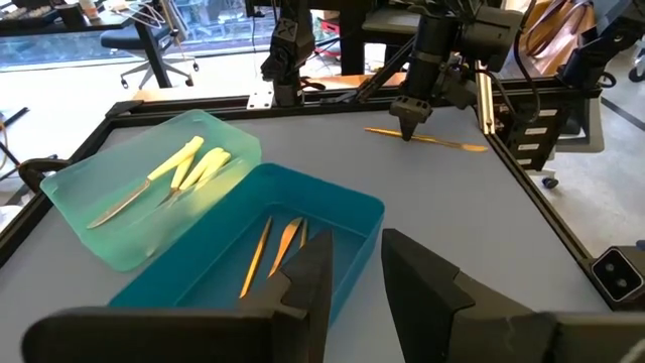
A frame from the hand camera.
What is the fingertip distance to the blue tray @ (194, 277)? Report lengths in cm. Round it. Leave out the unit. 33
